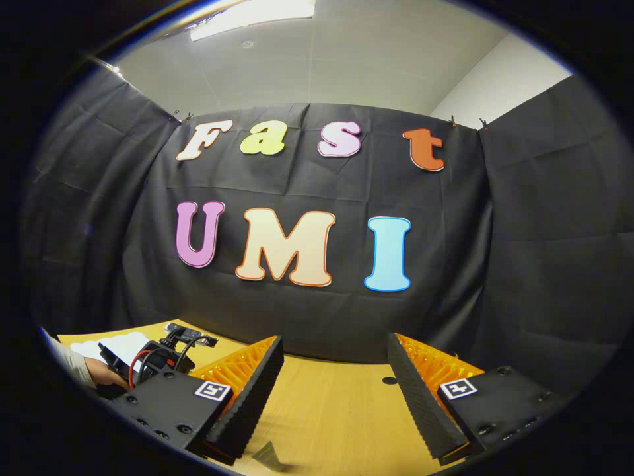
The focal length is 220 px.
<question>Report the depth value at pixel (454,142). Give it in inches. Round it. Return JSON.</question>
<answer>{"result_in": 32}</answer>
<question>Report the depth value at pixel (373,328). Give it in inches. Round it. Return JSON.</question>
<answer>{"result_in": 28}</answer>
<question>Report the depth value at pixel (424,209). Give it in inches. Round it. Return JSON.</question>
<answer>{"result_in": 30}</answer>
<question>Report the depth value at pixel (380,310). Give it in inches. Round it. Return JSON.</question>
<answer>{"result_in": 28}</answer>
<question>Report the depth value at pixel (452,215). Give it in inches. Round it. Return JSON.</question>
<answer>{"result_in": 29}</answer>
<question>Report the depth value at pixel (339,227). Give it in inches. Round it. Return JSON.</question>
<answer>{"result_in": 31}</answer>
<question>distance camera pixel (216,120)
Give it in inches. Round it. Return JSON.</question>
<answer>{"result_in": 41}</answer>
